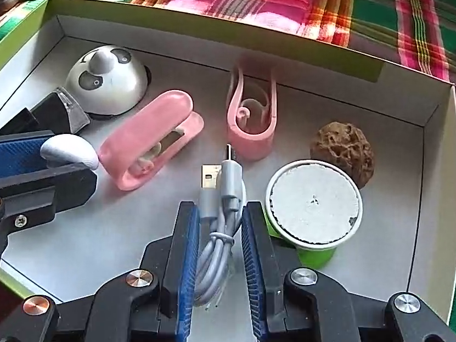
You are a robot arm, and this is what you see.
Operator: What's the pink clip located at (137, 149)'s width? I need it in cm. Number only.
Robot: 2.5
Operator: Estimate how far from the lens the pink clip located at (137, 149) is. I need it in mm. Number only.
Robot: 134
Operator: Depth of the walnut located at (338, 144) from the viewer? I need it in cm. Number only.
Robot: 12.7
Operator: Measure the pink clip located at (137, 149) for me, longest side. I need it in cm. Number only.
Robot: 4.7
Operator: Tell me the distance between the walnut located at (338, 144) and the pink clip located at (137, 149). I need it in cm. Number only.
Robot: 8.1
